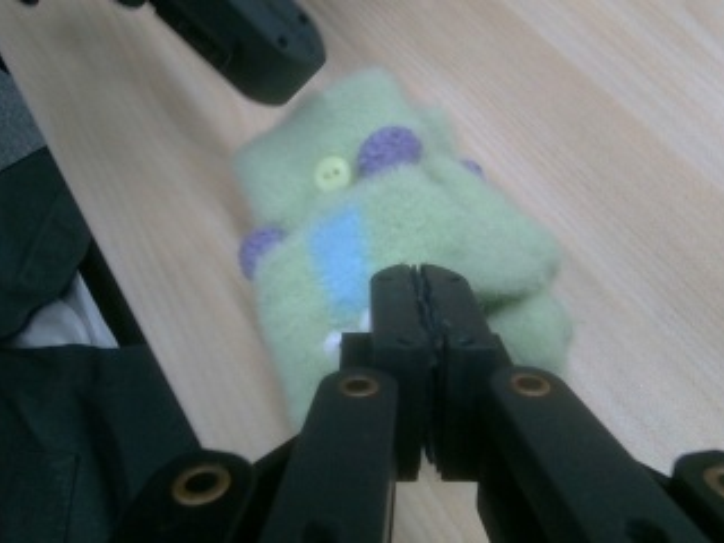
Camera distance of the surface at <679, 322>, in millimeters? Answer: 152 millimeters
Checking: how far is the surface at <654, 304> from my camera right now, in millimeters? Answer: 155 millimeters
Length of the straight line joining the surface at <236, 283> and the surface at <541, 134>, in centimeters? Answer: 12.4 centimeters
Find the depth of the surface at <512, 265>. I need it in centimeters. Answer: 10.3 centimeters
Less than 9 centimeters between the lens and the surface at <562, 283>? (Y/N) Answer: N
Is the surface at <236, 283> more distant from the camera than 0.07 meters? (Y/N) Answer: Y
